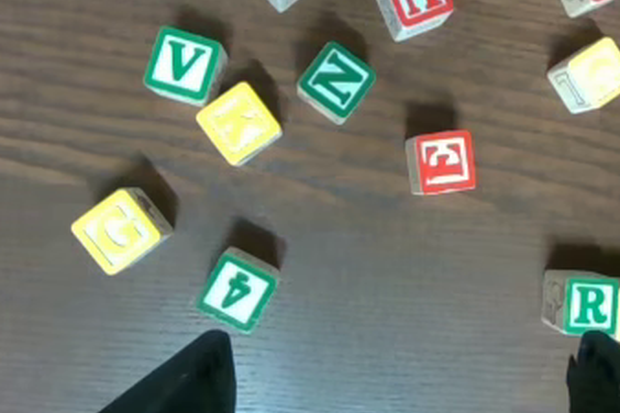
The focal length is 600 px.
> With a barrier placed midway between the red-lettered cube at (x=441, y=156) and the yellow block at (x=241, y=127), which side of it in the image, left or right, would the arm reach to grab the yellow block at (x=241, y=127)?
Left.
> If a gripper meant to grasp the rightmost of the yellow block at (x=241, y=127) or the yellow-faced wooden cube at (x=120, y=230) in the image slipped onto the other one, which did it end up grasping?
The yellow-faced wooden cube.
> Which side of the red-lettered cube at (x=441, y=156) would I tap, left or right as seen in the image, to move it closer to the yellow-faced wooden cube at (x=120, y=230)?
Right.
> Turn the image upside down: which of the green block at (x=334, y=83) or the red-lettered cube at (x=441, y=156) would now appear higher?
The red-lettered cube.
